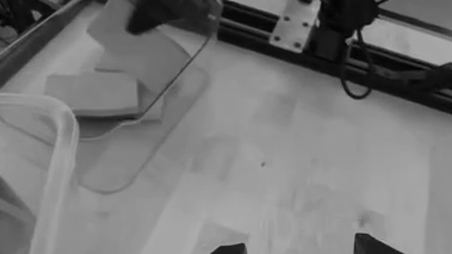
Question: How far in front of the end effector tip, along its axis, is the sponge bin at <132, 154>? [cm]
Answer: 33

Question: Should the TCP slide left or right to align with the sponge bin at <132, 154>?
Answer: left

